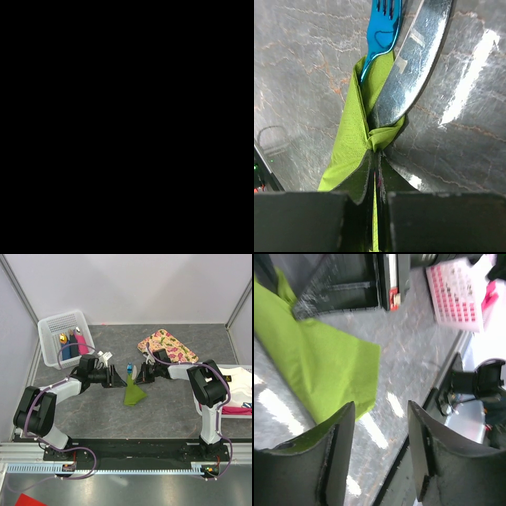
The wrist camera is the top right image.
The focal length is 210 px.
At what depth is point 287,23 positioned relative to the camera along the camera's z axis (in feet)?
0.664

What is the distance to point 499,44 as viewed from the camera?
0.265ft

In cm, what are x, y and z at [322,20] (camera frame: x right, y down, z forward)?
(-4.5, -8.3, 15.9)

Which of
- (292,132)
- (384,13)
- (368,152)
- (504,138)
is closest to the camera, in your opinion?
(504,138)

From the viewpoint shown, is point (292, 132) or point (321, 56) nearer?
point (321, 56)

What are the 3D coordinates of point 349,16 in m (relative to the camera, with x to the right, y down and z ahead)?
(-0.020, -0.074, 0.136)

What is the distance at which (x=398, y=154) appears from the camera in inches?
5.52

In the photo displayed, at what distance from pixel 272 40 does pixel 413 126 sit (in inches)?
8.47

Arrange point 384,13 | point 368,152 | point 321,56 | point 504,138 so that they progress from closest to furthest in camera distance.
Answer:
point 504,138
point 384,13
point 368,152
point 321,56

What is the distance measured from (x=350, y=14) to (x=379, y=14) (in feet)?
0.100

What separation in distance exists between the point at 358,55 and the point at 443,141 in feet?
0.264

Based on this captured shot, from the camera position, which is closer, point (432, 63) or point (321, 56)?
point (432, 63)

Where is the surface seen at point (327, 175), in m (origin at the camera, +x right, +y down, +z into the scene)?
(-0.049, 0.047, 0.193)

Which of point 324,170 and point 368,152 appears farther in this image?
point 324,170

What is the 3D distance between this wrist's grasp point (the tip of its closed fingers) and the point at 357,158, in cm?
1.8

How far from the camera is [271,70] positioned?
0.270 metres

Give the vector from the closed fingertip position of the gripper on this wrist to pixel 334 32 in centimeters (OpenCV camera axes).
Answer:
(-3.1, -9.1, 0.4)

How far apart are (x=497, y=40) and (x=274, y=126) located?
13.13 inches

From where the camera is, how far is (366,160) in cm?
12.1

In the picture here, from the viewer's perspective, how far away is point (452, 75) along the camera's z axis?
0.098 metres

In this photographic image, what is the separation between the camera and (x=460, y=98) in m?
0.098

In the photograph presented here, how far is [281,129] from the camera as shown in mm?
309

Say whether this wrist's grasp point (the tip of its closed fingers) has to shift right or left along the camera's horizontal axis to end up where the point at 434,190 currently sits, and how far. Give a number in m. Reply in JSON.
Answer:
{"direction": "right", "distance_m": 0.036}

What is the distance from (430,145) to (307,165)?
20.1 cm

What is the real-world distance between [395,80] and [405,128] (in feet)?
0.100

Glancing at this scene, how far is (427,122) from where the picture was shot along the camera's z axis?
11.6 centimetres

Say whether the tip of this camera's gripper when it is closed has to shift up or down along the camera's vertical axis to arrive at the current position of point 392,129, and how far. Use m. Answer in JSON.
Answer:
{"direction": "up", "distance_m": 0.019}
